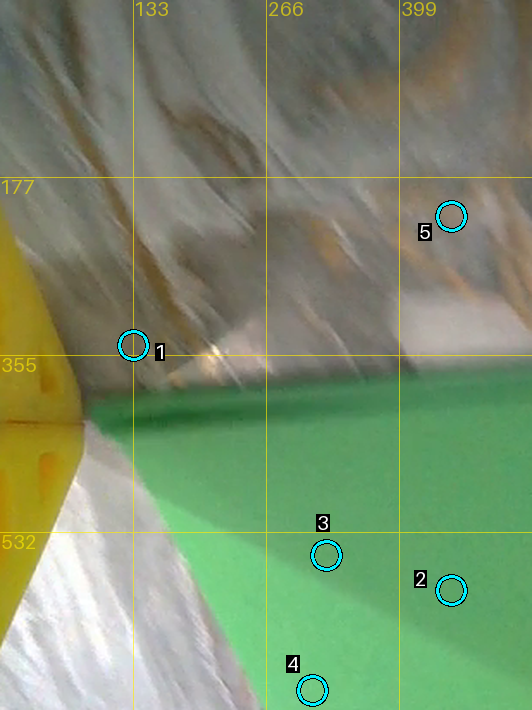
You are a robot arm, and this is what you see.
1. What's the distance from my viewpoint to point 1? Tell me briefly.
The range from the camera to point 1 is 8.3 centimetres.
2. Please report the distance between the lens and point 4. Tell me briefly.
From where the picture was taken, point 4 is about 11.0 centimetres away.
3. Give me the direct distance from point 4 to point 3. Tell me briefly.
The distance of point 4 from point 3 is about 3.4 centimetres.
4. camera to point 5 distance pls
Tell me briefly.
From where the picture was taken, point 5 is about 6.1 centimetres away.
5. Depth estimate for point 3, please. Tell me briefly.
From the viewpoint of this photo, point 3 is 9.1 centimetres away.
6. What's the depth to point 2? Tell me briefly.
Point 2 lies at roughly 8.7 centimetres from the camera.
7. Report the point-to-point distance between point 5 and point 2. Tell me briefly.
Between point 5 and point 2, the distance is 5.1 centimetres.
